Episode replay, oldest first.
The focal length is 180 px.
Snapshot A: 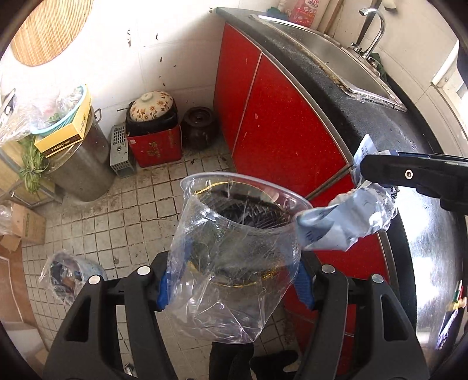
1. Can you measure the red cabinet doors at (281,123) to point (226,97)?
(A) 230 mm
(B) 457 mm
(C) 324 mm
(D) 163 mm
B
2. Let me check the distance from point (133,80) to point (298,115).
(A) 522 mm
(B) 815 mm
B
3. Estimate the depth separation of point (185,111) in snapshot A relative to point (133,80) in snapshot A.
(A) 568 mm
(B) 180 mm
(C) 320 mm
C
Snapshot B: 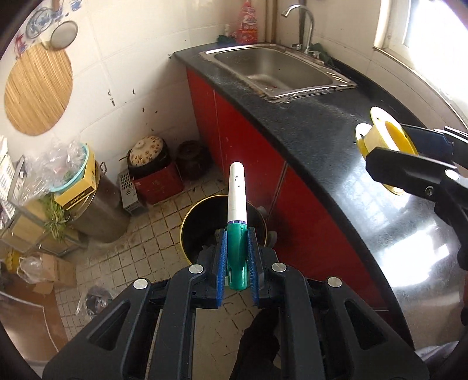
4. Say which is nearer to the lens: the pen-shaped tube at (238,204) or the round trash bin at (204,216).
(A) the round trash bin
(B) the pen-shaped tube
B
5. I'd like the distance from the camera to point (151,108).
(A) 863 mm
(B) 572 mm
A
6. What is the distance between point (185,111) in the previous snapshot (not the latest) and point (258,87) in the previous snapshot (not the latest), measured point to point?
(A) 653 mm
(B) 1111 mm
A
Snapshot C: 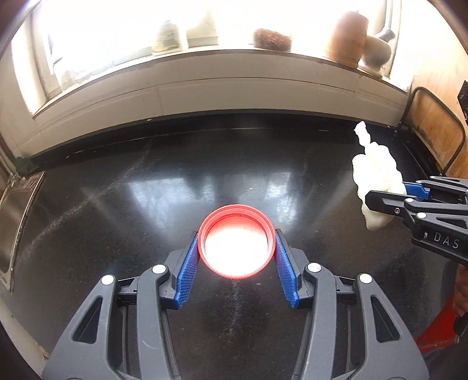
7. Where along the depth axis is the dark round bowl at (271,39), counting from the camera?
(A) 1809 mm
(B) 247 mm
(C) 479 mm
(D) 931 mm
B
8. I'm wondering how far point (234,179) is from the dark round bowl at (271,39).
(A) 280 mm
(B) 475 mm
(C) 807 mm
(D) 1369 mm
A
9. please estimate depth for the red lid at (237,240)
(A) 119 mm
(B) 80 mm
A
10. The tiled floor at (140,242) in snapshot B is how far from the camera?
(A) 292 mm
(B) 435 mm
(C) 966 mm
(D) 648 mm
C
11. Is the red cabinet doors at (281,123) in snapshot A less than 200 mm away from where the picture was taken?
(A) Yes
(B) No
B
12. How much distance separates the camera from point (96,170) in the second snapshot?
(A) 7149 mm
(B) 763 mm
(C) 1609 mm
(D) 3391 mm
B
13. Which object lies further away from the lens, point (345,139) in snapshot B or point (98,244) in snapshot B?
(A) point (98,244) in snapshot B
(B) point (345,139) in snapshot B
A
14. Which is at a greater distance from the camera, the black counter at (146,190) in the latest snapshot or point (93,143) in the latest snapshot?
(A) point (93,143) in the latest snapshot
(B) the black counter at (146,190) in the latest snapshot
A
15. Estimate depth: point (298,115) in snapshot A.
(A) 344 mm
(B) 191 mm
A
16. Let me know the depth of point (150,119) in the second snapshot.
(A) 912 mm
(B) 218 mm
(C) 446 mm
A
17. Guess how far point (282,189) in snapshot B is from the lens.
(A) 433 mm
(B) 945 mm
A
